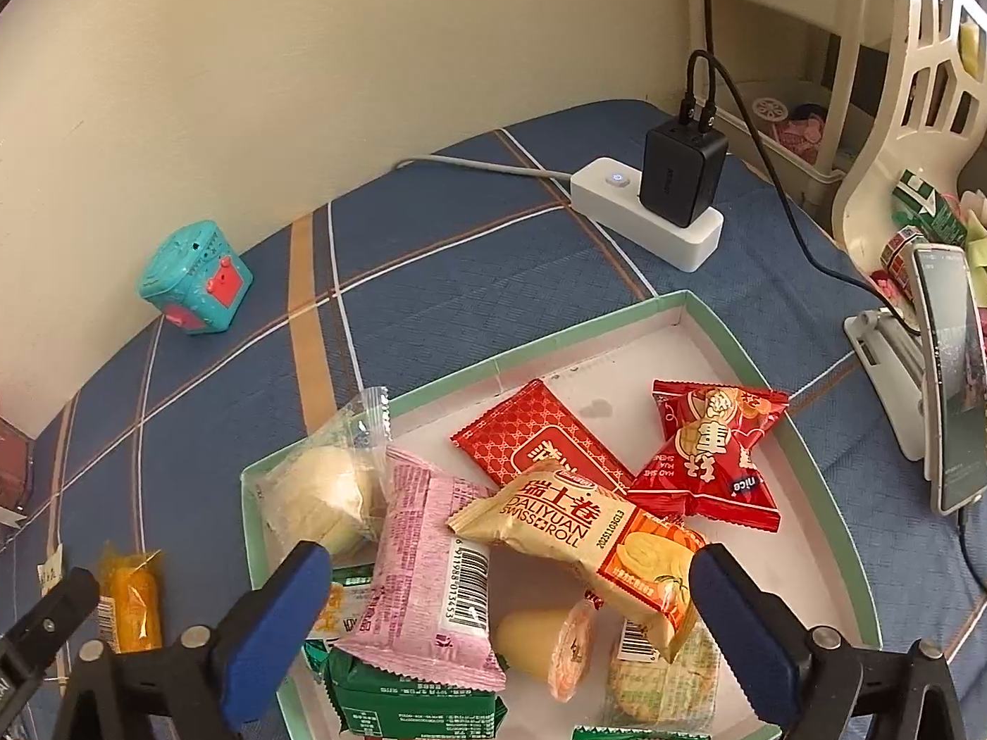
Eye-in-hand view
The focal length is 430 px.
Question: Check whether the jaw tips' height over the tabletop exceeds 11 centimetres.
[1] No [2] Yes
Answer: [1]

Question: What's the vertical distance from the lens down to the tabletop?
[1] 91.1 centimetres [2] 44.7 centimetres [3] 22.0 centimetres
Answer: [3]

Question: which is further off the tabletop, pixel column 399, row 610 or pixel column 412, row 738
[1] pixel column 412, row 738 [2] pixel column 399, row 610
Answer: [2]

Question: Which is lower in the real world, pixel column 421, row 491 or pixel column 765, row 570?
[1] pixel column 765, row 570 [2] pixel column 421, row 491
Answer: [1]

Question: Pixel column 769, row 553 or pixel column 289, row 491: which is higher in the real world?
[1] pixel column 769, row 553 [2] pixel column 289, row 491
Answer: [2]

